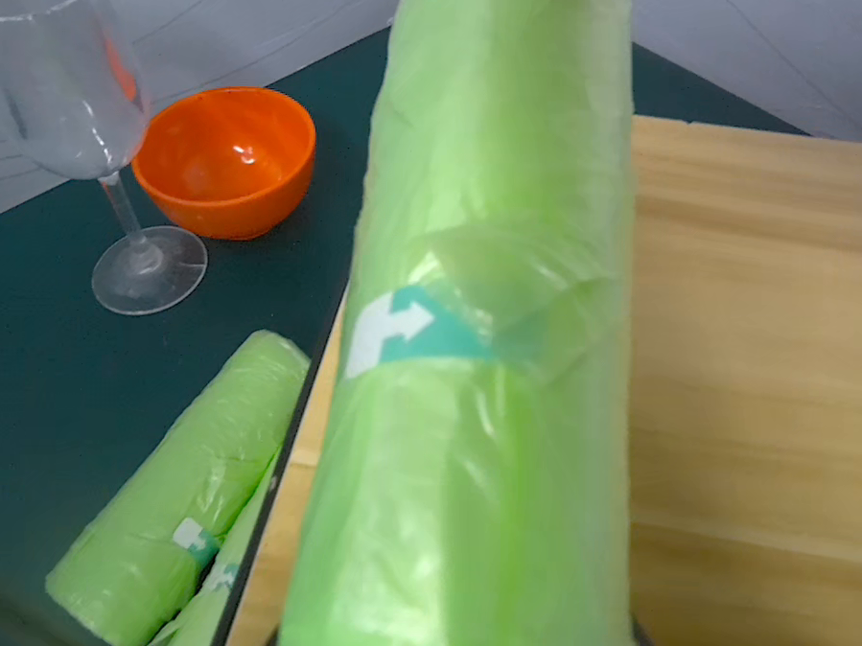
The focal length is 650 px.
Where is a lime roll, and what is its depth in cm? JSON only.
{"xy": [489, 300], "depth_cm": 7.8}
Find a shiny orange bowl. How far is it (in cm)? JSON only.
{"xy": [225, 161], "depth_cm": 47.3}
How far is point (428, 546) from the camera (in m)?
0.07
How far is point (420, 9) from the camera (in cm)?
11.6
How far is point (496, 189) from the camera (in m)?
0.09
